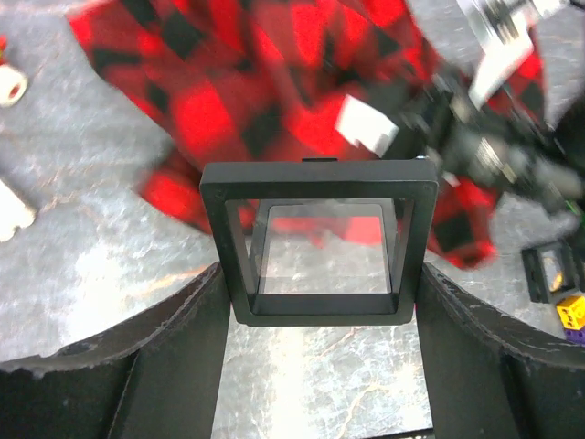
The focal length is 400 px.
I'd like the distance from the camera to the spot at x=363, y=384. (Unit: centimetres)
39.7 cm
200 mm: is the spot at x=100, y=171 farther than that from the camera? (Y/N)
Y
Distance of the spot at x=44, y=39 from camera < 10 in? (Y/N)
N
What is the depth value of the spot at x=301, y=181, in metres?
0.111 m
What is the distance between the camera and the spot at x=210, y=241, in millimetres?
368 mm
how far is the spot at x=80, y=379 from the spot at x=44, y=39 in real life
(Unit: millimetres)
381 mm
